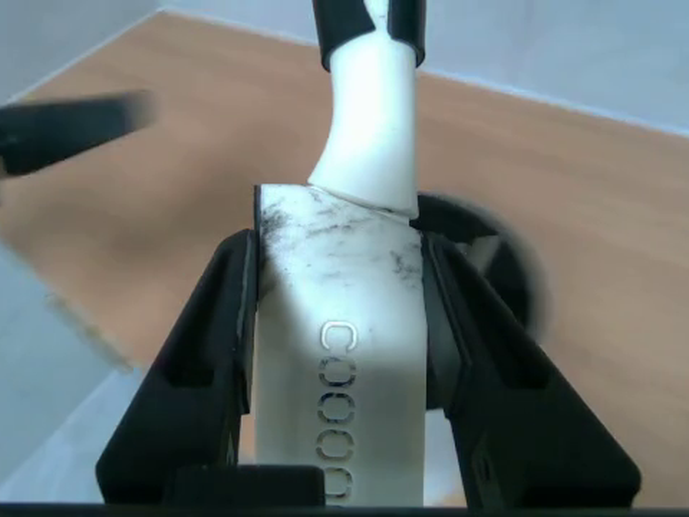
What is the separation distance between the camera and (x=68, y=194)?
0.688 m

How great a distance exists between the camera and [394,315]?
123 millimetres

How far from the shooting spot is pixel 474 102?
726 millimetres

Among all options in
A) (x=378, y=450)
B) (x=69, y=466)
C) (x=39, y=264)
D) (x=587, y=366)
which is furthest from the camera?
(x=69, y=466)

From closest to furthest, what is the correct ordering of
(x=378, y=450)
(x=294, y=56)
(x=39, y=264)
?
(x=378, y=450), (x=39, y=264), (x=294, y=56)

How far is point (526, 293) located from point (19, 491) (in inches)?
57.02

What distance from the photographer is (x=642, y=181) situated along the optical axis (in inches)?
23.22

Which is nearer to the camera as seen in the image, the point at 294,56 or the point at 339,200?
the point at 339,200

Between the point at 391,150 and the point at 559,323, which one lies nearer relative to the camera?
the point at 391,150

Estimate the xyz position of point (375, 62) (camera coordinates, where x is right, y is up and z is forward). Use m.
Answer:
(0.008, 0.056, 0.135)

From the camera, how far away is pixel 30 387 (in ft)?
3.708

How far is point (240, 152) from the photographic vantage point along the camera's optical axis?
2.303 feet

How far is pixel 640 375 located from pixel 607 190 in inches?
9.37

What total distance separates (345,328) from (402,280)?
20mm

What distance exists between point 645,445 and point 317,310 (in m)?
0.408

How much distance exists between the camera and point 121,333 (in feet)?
1.687

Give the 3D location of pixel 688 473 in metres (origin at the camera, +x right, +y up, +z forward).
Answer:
(0.270, -0.170, 0.394)

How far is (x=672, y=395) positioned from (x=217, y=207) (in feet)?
1.755

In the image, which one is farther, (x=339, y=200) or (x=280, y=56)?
(x=280, y=56)

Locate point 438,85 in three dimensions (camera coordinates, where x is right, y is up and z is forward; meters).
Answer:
(0.148, 0.277, 0.766)

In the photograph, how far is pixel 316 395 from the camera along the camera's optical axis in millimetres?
119

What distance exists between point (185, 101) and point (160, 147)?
0.131 m

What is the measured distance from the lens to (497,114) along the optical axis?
0.702m
